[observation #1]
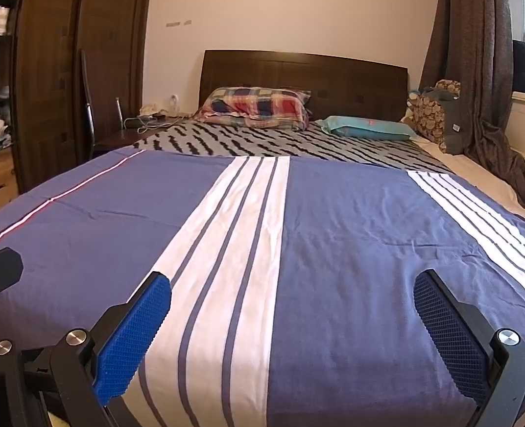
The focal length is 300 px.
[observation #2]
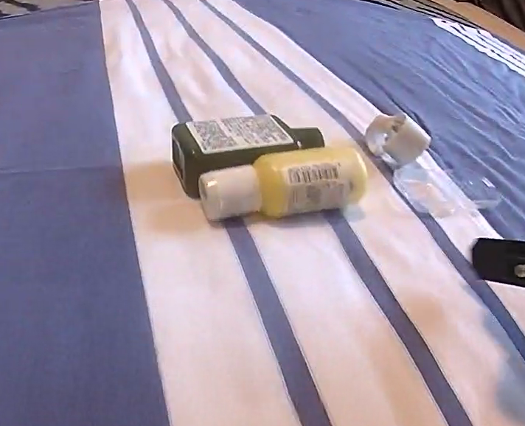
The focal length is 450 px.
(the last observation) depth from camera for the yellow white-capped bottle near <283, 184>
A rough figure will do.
21 cm
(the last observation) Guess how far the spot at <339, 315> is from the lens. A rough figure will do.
18 cm
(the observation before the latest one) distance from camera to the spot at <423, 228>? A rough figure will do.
62 cm
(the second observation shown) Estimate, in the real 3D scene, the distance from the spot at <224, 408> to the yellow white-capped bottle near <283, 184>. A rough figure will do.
11 cm
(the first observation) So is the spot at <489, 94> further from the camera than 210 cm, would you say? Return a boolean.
false
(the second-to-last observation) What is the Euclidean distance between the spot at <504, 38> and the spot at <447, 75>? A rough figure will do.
71 cm
